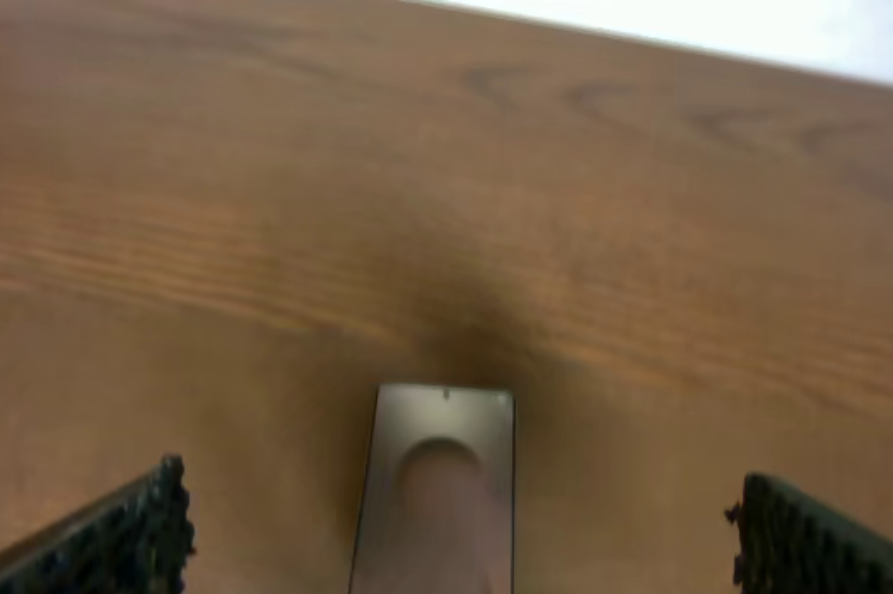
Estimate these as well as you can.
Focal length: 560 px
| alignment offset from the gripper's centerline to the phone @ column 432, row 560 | 21 millimeters left and 155 millimeters down. |
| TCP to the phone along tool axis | 115 millimeters. |
